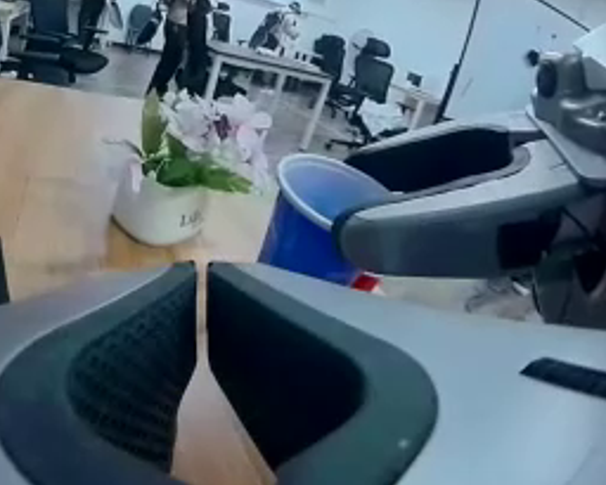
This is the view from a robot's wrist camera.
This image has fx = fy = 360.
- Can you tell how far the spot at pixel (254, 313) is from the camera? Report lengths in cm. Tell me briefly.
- Measured from the camera, the spot at pixel (254, 313) is 10 centimeters away.
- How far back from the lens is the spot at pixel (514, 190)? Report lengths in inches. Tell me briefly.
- The z-distance from the camera to the spot at pixel (514, 190) is 5 inches.
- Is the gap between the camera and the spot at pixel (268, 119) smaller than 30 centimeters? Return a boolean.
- false
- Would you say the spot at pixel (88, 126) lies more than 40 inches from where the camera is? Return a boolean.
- false
